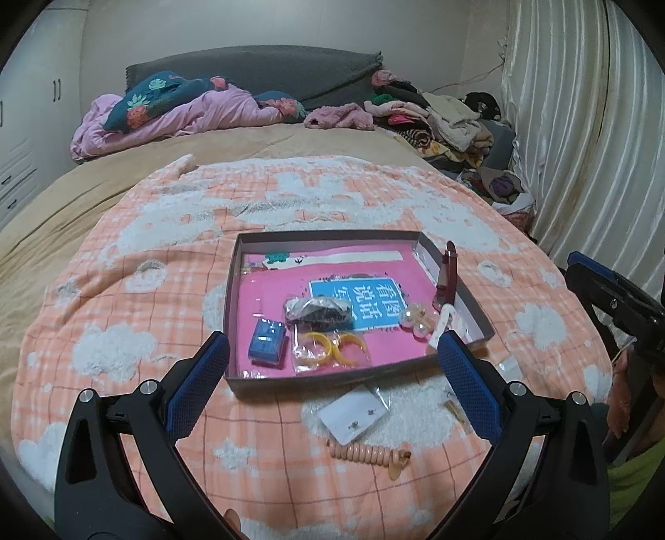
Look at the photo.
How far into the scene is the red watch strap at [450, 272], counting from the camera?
About 32.2 centimetres
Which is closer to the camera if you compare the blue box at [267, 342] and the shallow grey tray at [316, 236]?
The blue box
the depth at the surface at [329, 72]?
About 160.1 centimetres
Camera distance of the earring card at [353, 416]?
About 20.4 centimetres
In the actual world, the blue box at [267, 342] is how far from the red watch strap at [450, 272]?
About 24.8 centimetres
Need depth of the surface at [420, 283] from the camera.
About 37.0 centimetres
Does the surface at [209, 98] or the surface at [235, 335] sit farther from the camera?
The surface at [209, 98]
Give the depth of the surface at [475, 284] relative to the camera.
About 37.7 centimetres
